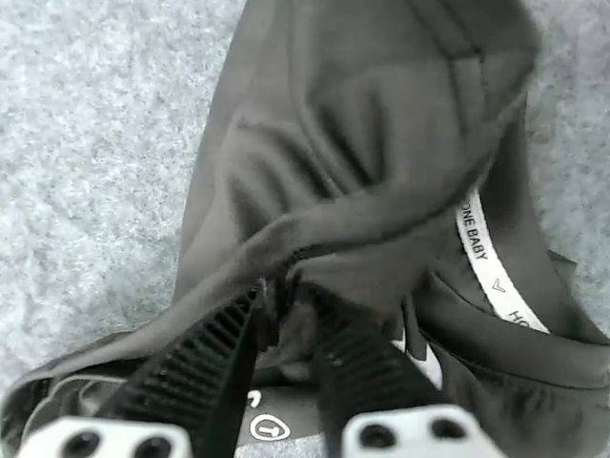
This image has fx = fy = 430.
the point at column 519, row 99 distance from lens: 6.1 inches
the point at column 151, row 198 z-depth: 6.7 inches
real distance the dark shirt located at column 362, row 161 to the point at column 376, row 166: 0.2 inches
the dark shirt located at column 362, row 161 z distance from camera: 6.0 inches
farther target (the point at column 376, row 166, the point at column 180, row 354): the point at column 376, row 166
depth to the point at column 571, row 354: 6.0 inches
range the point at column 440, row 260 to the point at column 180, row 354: 4.0 inches
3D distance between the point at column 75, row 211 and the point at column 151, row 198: 1.2 inches
